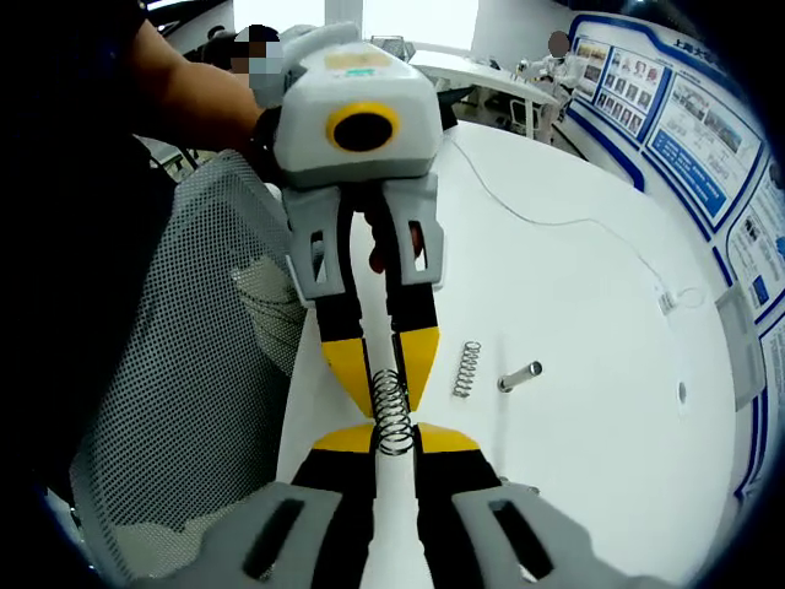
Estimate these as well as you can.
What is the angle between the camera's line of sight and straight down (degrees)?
32 degrees
